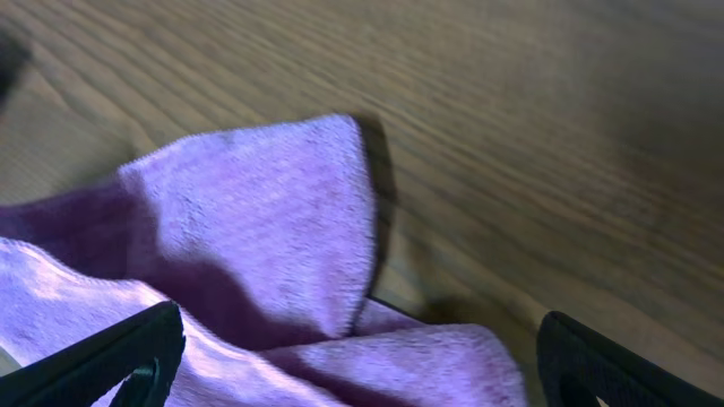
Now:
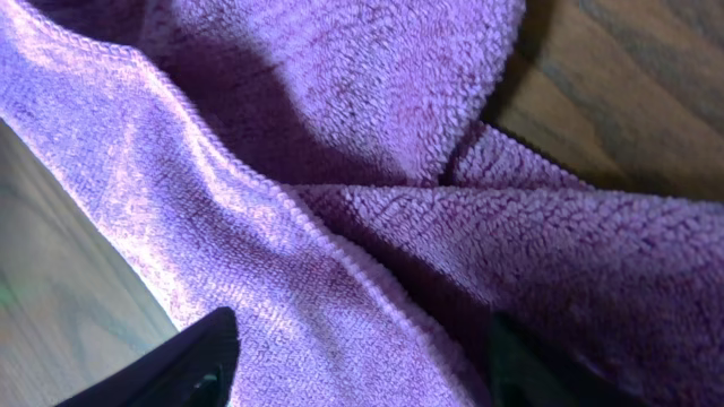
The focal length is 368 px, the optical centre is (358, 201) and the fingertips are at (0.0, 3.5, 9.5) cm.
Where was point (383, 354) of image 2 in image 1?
out of view
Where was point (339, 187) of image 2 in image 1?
[286, 347]
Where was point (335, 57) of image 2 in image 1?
[276, 273]
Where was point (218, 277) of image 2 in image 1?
out of view
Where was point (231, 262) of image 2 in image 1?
out of view
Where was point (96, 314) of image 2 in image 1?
out of view
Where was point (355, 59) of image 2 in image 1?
[288, 273]
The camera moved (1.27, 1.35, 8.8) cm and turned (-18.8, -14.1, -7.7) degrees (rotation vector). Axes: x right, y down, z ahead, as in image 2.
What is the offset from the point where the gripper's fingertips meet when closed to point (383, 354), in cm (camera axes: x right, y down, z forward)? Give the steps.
In image 1: out of view, so can't triangulate
Estimated depth: about 11.5 cm
Right of the camera = (x - centre x) * depth / focal length = (383 - 358) * 11.5 / 368 = 0.8 cm
Down from the camera = (y - centre y) * depth / focal length = (354 - 201) * 11.5 / 368 = 4.8 cm
From the fingertips = (right, down, depth) - fingertips = (0.8, 4.8, 11.5) - (0.0, 3.5, 9.5) = (0.8, 1.3, 2.0) cm
Would closing now pinch that exact spot? no
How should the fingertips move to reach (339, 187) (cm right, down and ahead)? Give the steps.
In image 1: (286, 347)
Lens distortion: small
Corrected for the turn = (286, 347) rotated by (18.8, 14.1, 7.7) degrees = (370, 214)
Disparity in x = 370 - 339 = 31 px
Pixels from centre = 370 - 358 = 12 px
Depth = (focal length * move right - pixels from centre * move ahead) / disparity = (368 * 1.27 - 12 * 8.8) / 31 = (467.36 - 105.6) / 31 = 361.76 / 31 = 11.7 cm
Right of the camera = (x - centre x) * depth / focal length = (339 - 358) * 11.7 / 368 = -0.6 cm
Down from the camera = (y - centre y) * depth / focal length = (187 - 201) * 11.7 / 368 = -0.4 cm
From the fingertips = (right, down, depth) - fingertips = (-0.6, -0.4, 11.7) - (0.0, 3.5, 9.5) = (-0.6, -3.9, 2.2) cm
Would closing now pinch that exact spot? no
